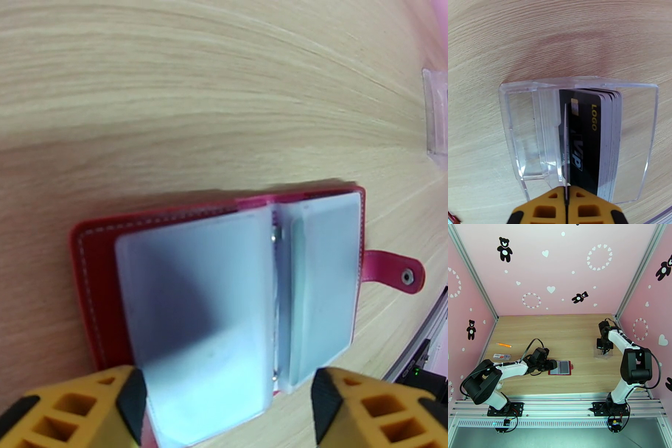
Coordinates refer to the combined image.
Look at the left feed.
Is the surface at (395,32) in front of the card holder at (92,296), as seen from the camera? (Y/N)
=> N.
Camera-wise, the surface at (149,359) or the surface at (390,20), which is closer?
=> surface at (149,359)
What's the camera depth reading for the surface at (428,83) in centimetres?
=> 26.1
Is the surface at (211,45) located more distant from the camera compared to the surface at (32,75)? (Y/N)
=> Y.
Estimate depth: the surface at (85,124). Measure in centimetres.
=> 7.8
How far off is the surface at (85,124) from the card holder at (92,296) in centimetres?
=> 4.8
